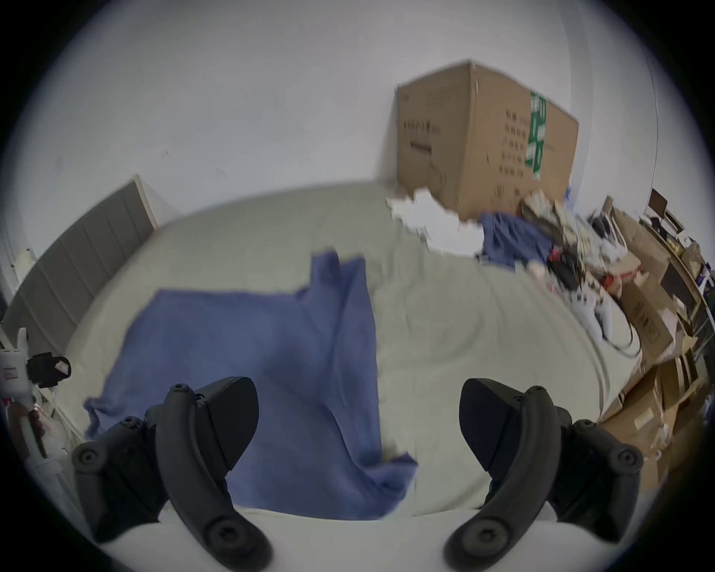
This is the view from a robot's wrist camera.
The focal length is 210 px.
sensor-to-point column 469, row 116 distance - 36 cm
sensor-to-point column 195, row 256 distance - 55 cm
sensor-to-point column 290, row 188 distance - 100 cm
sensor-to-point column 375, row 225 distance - 61 cm
